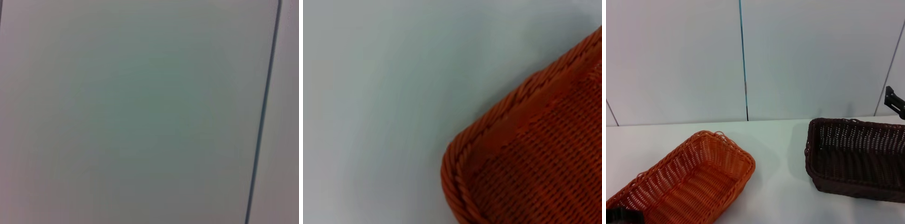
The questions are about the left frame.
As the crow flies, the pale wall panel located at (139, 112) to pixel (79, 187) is 14 centimetres.
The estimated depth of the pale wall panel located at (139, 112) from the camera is 40 centimetres.
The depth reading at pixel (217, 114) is 40 centimetres.
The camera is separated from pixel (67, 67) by 38 centimetres.
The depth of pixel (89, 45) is 38 centimetres.
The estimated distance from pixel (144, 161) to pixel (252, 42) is 22 centimetres.
